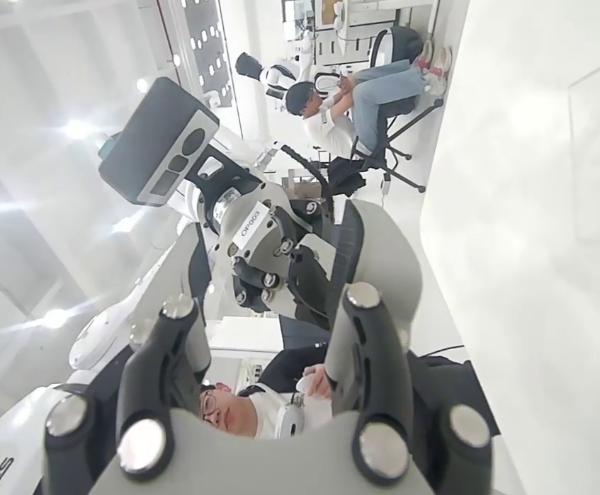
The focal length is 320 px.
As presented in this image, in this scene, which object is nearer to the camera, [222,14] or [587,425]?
[587,425]

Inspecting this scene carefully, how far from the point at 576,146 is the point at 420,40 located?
2.890 metres

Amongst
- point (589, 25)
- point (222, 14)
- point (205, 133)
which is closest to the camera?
point (205, 133)

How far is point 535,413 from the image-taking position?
0.990 feet

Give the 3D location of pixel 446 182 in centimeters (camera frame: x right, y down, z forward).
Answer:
(20.2, -9.5, 46.3)

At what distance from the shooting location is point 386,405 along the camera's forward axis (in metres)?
0.070

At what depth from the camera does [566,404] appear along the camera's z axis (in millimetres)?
267

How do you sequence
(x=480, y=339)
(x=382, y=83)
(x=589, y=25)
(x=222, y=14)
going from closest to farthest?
(x=589, y=25) → (x=480, y=339) → (x=382, y=83) → (x=222, y=14)

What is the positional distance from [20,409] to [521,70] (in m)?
0.706

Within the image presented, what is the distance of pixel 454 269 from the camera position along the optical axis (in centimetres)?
44.5

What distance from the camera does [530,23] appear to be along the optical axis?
285 mm

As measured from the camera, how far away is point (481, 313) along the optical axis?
1.257 ft

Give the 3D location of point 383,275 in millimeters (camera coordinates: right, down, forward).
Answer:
(24, 7, 97)

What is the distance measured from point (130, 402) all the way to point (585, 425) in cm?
30.6

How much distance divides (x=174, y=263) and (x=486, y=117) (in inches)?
15.02

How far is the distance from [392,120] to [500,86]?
8.205ft

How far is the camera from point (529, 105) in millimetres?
289

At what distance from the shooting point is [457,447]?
0.069m

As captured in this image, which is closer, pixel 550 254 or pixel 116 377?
pixel 116 377

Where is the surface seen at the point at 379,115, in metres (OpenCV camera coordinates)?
(0.563, -0.980, 2.309)

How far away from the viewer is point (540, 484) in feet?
0.982

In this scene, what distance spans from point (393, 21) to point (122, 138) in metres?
3.824

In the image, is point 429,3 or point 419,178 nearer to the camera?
point 429,3
